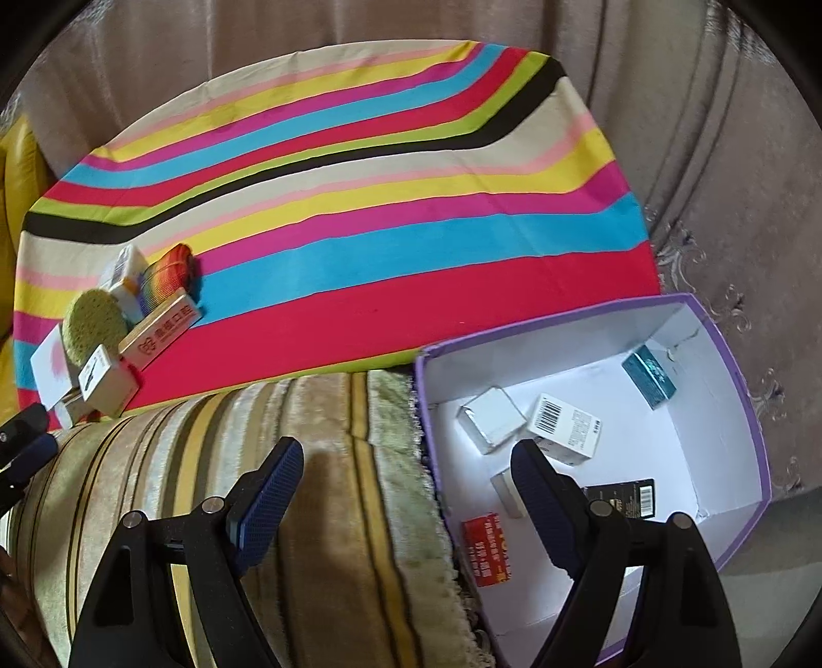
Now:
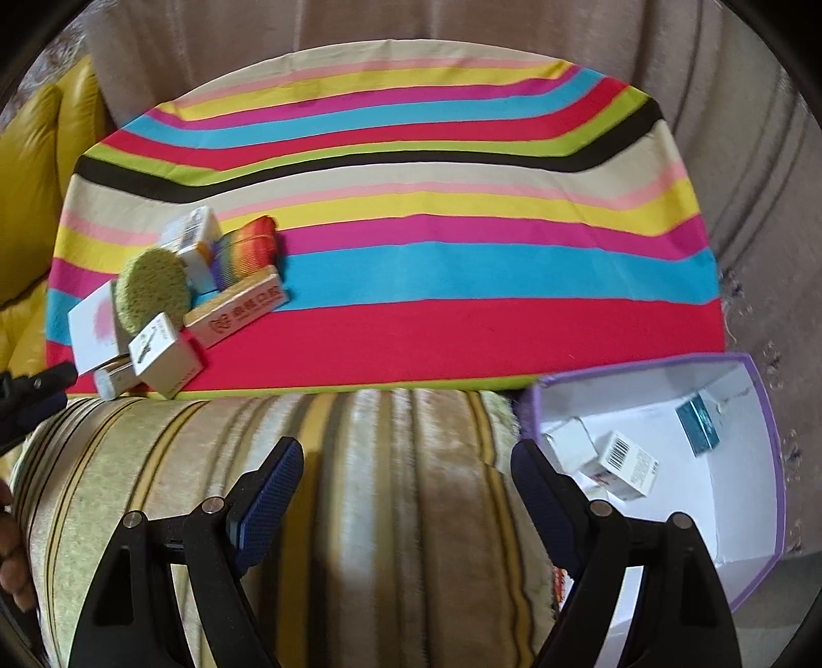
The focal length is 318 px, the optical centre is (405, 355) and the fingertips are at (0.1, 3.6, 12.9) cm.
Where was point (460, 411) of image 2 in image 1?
[332, 390]
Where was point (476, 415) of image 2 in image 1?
[351, 392]
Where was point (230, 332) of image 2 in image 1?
[158, 353]
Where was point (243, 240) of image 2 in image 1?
[160, 270]
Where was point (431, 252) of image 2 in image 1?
[323, 249]
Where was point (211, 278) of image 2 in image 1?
[139, 308]
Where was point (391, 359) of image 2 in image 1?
[283, 354]
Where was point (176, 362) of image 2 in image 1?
[115, 386]
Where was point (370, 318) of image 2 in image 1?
[266, 319]
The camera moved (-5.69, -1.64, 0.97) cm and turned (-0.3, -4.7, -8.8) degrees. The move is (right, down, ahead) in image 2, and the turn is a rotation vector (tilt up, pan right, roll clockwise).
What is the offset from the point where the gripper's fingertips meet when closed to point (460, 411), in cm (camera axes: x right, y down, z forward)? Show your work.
Same point in image 1: (332, 390)
Lens distortion: small
With the camera's turn undone = (332, 390) rotated by (0.3, 4.7, 8.8) degrees = (355, 378)
Shift in x = 355 - 460 = -105 px
Pixels from centre = 355 - 405 = -50 px
Depth = (focal length × move right - pixels from centre × move ahead) / shift = (318 × (-5.69) - (-50) × 0.97) / (-105) = (-1809.42 - (-48.5)) / (-105) = -1760.92 / (-105) = 16.8 cm
Right of the camera = (x - centre x) × depth / focal length = (460 - 405) × 16.8 / 318 = 2.9 cm
Down from the camera = (y - centre y) × depth / focal length = (411 - 355) × 16.8 / 318 = 3.0 cm
From the fingertips = (right, down, depth) - fingertips = (2.9, 3.0, 16.8) - (0.1, 3.6, 12.9) = (2.8, -0.6, 3.9) cm
Would closing now pinch that exact spot? no
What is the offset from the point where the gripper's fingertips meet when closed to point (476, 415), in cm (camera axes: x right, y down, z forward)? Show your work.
Same point in image 1: (351, 392)
Lens distortion: small
With the camera's turn undone = (351, 392) rotated by (0.3, 4.7, 8.8) degrees = (373, 383)
Shift in x = 373 - 476 = -103 px
Pixels from centre = 373 - 405 = -32 px
Depth = (focal length × move right - pixels from centre × move ahead) / shift = (318 × (-5.69) - (-32) × 0.97) / (-103) = (-1809.42 - (-31.04)) / (-103) = -1778.38 / (-103) = 17.3 cm
Right of the camera ≈ 4.0 cm
Down from the camera ≈ 3.4 cm
From the fingertips = (right, down, depth) - fingertips = (4.0, 3.4, 17.3) - (0.1, 3.6, 12.9) = (3.9, -0.2, 4.4) cm
Would closing now pinch that exact spot? no
